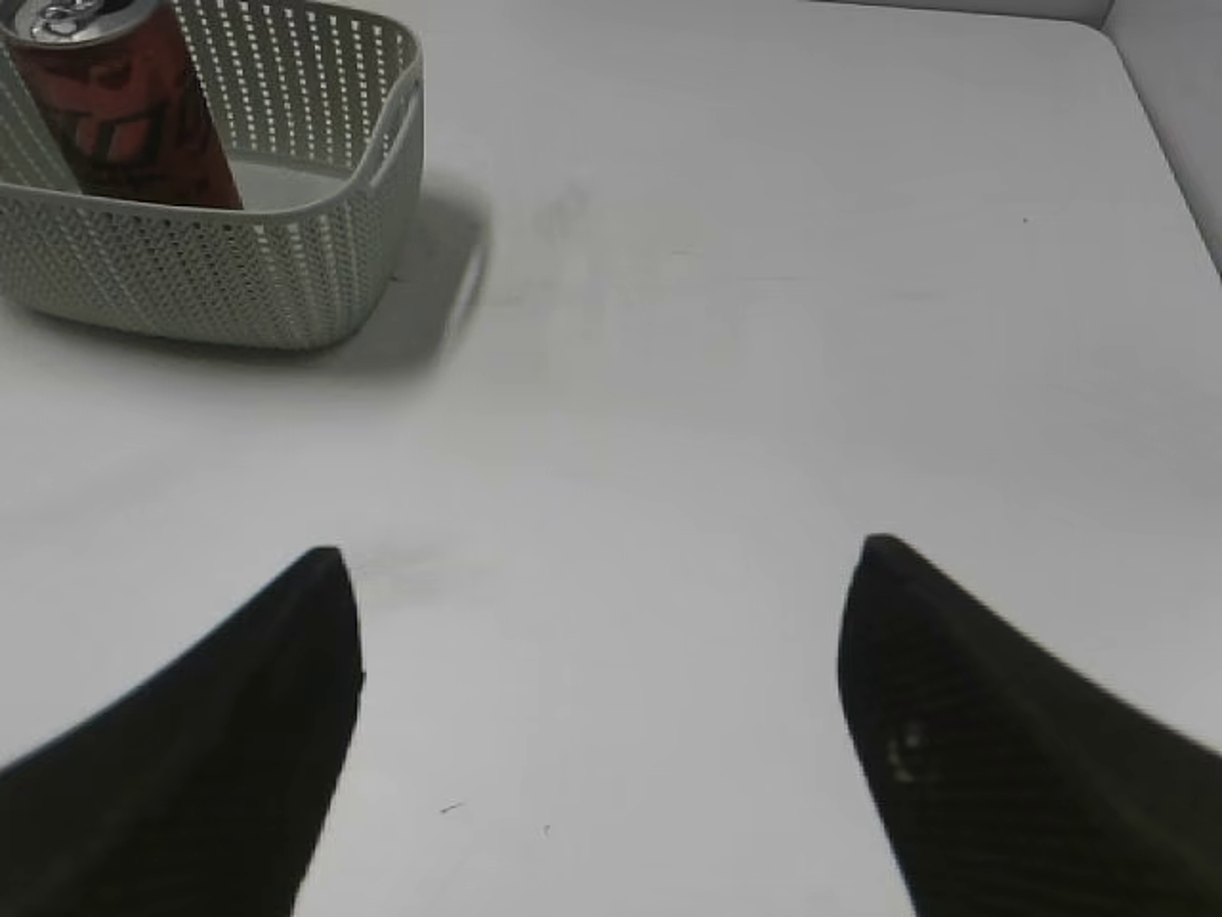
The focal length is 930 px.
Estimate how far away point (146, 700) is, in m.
0.082
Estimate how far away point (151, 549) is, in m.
0.350
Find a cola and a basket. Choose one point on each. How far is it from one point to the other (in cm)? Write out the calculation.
Cola: pixel (125, 96), depth ≈ 33.8 cm
Basket: pixel (231, 268), depth ≈ 34.5 cm
Gap across the image ≈ 7.0 cm
Depth gap = 34.5 - 33.8 = 0.7 cm
Total distance = √(gap across the image² + depth gap²) = √(7.0² + 0.7²) = 7.0 cm
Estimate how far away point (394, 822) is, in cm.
29.4
